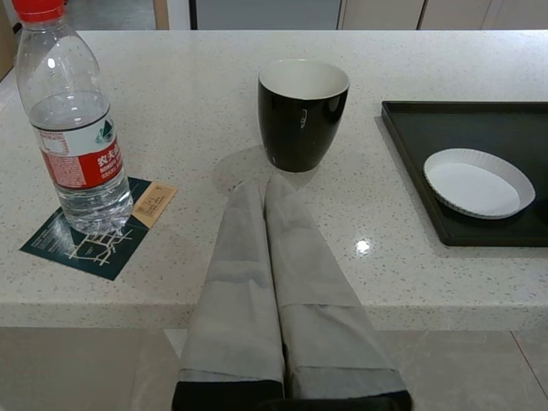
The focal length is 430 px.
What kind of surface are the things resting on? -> They are on a pale, speckled stone-like countertop.
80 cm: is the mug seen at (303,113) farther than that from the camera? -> No.
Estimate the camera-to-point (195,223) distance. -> 40.6 cm.
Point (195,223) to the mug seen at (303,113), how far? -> 14.4 cm.
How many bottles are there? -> There is one bottle.
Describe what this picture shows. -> A gripper with grey fabric-covered fingers reaches toward a black cup with a white inside, with a red-capped plastic bottle on a dark green printed card to the left and a white fluted dish on a black tray to the right.
